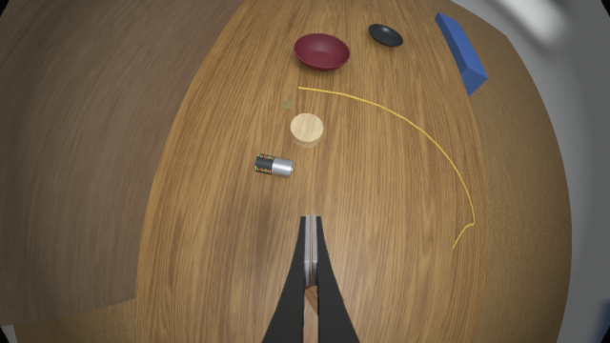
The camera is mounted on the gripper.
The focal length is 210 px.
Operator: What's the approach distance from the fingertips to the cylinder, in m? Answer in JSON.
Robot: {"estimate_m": 0.285}
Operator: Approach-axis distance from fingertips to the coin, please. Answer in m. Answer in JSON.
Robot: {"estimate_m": 0.350}
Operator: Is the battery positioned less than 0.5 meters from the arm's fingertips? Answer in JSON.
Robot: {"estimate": true}
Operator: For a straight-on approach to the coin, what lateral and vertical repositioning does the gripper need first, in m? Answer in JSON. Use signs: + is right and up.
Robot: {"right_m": -0.047, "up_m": 0.035}
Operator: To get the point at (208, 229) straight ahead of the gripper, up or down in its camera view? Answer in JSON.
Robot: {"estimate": "down"}
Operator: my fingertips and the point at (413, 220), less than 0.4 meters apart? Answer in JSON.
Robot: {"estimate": true}
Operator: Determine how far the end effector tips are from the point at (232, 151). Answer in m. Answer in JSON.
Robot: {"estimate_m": 0.316}
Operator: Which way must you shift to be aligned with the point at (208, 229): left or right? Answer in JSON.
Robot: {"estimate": "left"}
